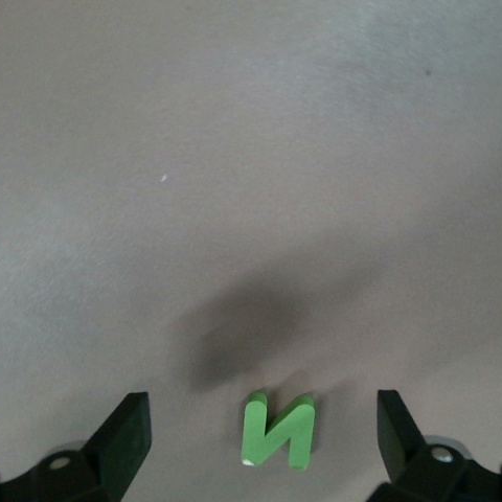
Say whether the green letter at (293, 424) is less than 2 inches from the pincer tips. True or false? True.
